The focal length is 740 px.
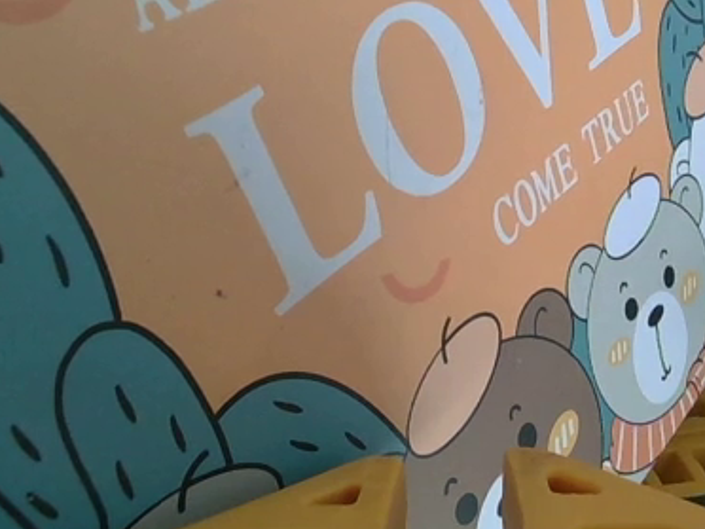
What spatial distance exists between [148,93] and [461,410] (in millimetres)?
62

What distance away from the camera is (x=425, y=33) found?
95mm

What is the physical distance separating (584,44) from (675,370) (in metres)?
0.070

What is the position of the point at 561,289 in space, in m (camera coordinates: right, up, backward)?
(0.034, -0.004, -0.119)

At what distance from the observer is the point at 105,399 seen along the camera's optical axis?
0.076 meters

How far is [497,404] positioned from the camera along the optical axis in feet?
0.369

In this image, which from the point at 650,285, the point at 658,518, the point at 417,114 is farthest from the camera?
the point at 650,285

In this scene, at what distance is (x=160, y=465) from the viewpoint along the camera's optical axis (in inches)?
3.17

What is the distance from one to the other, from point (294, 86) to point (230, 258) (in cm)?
2.1

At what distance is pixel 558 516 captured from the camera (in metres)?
0.072

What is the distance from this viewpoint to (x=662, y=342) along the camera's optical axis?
0.461 feet

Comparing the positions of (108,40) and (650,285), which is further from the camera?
(650,285)

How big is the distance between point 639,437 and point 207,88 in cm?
10.6

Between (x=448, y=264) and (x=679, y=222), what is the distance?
0.064 meters

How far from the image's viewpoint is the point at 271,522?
0.076 metres

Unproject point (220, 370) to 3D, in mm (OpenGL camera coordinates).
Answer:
(-14, -11, -83)

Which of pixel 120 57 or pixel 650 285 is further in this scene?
pixel 650 285

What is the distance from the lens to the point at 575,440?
0.126 meters

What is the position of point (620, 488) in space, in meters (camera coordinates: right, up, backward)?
(0.029, -0.024, -0.077)

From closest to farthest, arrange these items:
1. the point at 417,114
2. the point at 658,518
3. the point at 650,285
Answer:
1. the point at 658,518
2. the point at 417,114
3. the point at 650,285

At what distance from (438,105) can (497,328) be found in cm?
3.5

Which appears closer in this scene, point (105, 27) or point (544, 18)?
point (105, 27)

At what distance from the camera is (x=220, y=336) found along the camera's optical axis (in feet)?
0.271
